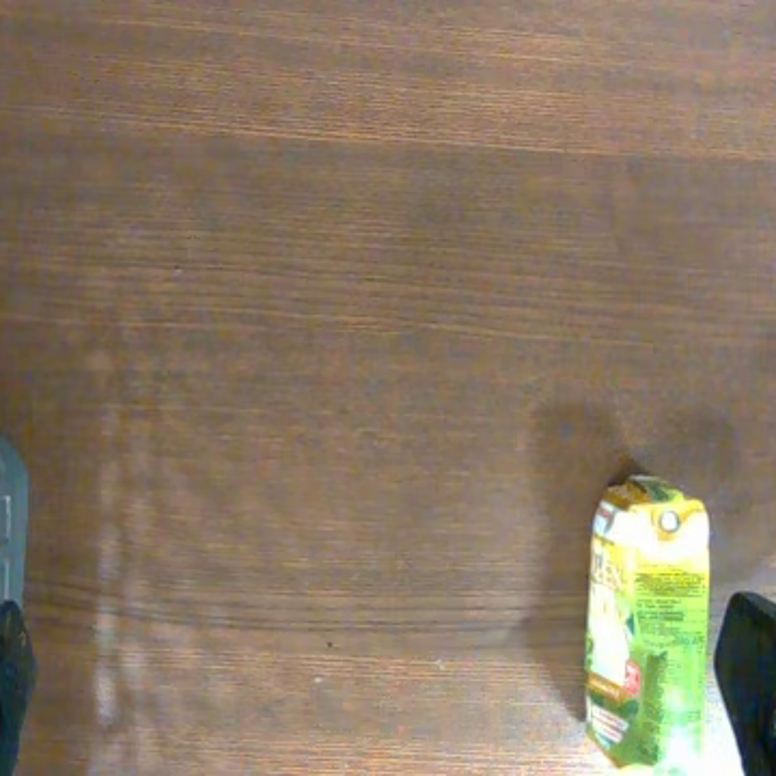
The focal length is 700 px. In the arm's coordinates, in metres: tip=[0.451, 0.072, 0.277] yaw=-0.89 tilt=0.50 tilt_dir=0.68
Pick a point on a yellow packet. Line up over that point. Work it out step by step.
Yellow packet: pixel (647, 591)
Going straight down, the gripper lands at: (377, 474)
Offset right in the image ≈ 0.130 m
Offset up in the image ≈ -0.050 m
Image right, in the arm's axes = (cos(yaw), sin(yaw)) = (cos(-0.89), sin(-0.89)) = (0.629, -0.777)
Image up, in the arm's axes = (-sin(yaw), cos(yaw)) = (0.777, 0.629)
Move = offset right · image right + offset up · image up = 0.130 · (0.629, -0.777) + (-0.050) · (0.777, 0.629) = (0.043, -0.132) m
Target = tip + move = (0.451, 0.072) + (0.043, -0.132) = (0.494, -0.060) m
Distance to move = √(0.043² + (-0.132)²) = 0.139 m
Lined up before moving (within 0.02 m)? 0.139 ≥ 0.02, so no
